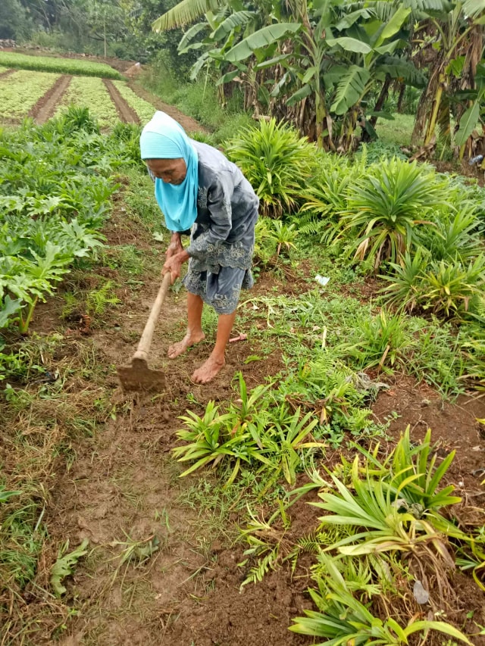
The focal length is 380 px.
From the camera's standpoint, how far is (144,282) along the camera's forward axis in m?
3.75

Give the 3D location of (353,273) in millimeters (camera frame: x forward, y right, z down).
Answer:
(3928, 1134, -511)

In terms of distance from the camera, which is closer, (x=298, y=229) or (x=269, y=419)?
(x=269, y=419)

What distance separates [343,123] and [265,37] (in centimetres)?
193

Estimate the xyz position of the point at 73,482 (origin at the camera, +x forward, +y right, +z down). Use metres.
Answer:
(2.10, -0.92, 0.87)

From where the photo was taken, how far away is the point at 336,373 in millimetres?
2537

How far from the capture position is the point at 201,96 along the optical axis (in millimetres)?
12891

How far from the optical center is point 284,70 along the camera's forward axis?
26.3ft

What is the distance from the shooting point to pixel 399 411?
7.99ft

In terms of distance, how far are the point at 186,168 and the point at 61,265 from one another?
1.47 m

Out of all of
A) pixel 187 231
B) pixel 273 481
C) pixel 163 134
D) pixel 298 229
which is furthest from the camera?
pixel 298 229

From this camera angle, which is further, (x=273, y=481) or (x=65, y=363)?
(x=65, y=363)

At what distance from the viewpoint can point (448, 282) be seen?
10.3 feet

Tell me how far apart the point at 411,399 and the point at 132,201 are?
4.03m

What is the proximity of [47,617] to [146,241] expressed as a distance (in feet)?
11.8

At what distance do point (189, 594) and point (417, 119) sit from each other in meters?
8.61

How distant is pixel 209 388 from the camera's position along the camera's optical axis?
2666 mm

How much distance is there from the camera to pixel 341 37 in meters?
5.90

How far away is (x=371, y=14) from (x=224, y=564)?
737cm

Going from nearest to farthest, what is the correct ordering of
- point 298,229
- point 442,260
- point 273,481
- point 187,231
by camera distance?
point 273,481 < point 187,231 < point 442,260 < point 298,229

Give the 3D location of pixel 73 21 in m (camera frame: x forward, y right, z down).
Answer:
(31.58, -13.91, -24.76)

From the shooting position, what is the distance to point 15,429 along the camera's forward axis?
7.12ft

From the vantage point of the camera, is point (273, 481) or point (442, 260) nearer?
point (273, 481)
